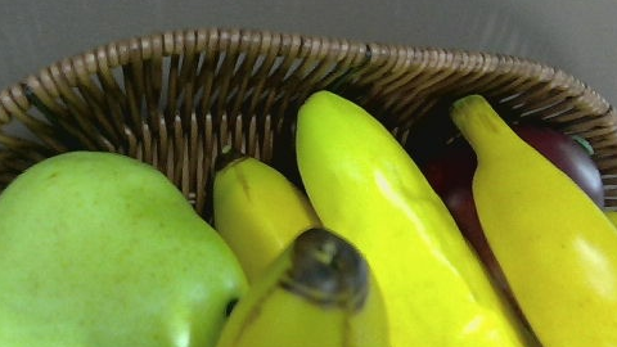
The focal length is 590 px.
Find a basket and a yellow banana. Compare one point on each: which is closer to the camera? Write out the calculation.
Basket: pixel (163, 99), depth: about 20.1 cm
Yellow banana: pixel (566, 262), depth: about 15.5 cm
Depths: 15.5 < 20.1
Closer to the camera: yellow banana
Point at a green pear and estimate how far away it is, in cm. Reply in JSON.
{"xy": [95, 285], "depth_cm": 15.2}
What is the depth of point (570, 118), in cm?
22.4
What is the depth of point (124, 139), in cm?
20.7
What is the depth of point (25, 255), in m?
0.15
